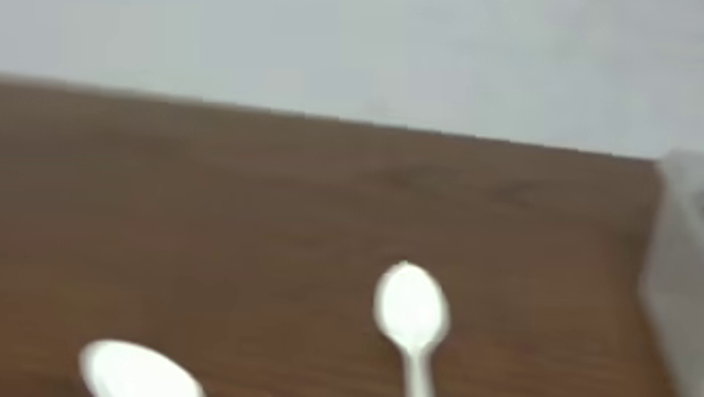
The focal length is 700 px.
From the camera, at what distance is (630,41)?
55.7cm

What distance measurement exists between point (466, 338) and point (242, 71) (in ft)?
1.14

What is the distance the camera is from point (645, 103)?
578 mm

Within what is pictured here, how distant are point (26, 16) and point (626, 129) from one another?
0.53 m

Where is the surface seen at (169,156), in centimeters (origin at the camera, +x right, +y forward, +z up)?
(-13.7, 54.7, 3.1)

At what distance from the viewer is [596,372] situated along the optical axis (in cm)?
35.9

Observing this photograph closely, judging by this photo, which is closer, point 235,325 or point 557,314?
point 235,325

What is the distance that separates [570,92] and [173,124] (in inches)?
13.20

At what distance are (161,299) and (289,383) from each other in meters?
0.10

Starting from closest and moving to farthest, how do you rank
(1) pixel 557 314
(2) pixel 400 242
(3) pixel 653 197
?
(1) pixel 557 314, (2) pixel 400 242, (3) pixel 653 197

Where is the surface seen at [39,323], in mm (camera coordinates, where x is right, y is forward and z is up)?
(-161, 368, -65)

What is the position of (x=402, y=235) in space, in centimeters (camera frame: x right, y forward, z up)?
(3.5, 46.8, -2.6)

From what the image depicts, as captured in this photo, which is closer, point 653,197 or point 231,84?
point 653,197

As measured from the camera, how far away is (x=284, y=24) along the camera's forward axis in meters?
0.60

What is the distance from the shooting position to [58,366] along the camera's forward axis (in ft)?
1.12

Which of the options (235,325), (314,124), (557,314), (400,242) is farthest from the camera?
(314,124)

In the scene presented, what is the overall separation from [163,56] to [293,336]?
0.35 metres

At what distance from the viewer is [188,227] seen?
0.46 meters

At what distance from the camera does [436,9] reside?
0.57m

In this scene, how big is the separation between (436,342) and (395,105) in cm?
29.0

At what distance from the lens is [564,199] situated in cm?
52.8

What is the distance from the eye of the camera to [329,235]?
462 millimetres

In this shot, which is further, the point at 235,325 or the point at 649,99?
the point at 649,99
